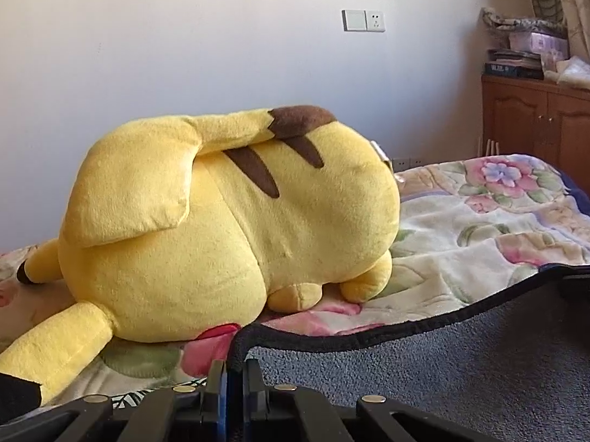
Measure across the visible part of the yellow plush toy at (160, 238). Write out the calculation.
Actual span ≈ 22.2 cm
Edges: (122, 125), (194, 337)
Span in the image = √((194 − 122)² + (337 − 125)²) = 224 px
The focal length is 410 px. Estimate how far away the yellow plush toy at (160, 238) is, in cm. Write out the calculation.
Depth = focal length × actual span / span in the image = 410 × 22.2 / 224 = 40.6 cm
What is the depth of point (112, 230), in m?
0.332
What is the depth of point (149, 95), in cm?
123.7
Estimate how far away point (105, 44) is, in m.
1.125
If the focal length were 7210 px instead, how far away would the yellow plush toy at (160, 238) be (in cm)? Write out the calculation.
Depth = focal length × actual span / span in the image = 7210 × 22.2 / 224 = 714.6 cm
